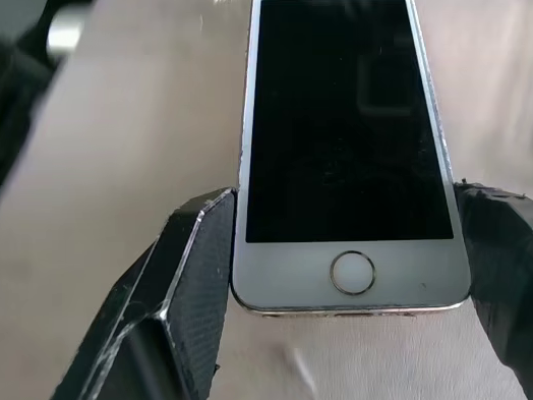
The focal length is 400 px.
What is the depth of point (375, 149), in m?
0.109
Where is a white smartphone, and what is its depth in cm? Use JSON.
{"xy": [349, 229], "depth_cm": 9.7}
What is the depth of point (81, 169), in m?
0.125
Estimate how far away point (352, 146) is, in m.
0.109
